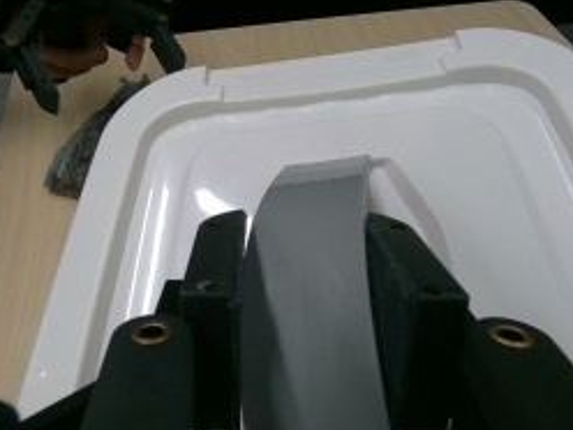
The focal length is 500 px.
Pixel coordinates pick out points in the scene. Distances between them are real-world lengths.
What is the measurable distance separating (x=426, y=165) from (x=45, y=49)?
335mm

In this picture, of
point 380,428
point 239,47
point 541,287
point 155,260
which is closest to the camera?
point 380,428

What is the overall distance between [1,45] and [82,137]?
10.7cm

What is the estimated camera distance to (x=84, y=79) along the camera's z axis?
51.6 cm

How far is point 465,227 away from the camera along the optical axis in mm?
134

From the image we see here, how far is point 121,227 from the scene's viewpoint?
0.502 feet

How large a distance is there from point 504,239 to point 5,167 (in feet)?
1.423

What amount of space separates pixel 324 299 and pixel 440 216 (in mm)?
68

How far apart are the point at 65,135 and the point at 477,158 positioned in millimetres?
404

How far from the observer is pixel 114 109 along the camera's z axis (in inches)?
16.86

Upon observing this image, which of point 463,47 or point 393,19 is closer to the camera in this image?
point 463,47

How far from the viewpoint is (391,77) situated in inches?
7.23

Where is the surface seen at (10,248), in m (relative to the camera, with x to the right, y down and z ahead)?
(-0.215, 0.026, 0.375)

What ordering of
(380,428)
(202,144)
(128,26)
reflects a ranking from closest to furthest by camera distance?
(380,428) → (202,144) → (128,26)

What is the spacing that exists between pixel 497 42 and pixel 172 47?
9.83 inches

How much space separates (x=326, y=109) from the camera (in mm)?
181

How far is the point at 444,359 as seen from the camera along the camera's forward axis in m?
0.073

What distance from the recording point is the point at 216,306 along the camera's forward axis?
0.241 feet

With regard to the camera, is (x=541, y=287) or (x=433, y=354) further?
(x=541, y=287)

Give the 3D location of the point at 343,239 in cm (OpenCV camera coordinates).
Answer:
(1.0, 0.4, 8.9)

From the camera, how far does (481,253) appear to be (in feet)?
0.417

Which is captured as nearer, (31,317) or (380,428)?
(380,428)

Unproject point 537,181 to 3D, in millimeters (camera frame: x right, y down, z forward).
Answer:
(73, -10, 151)
